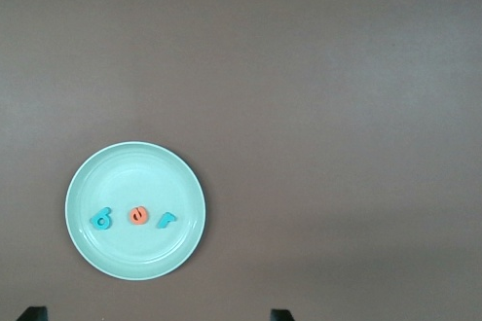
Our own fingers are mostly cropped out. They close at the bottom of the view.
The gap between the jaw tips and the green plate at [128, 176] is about 39.9 centimeters.
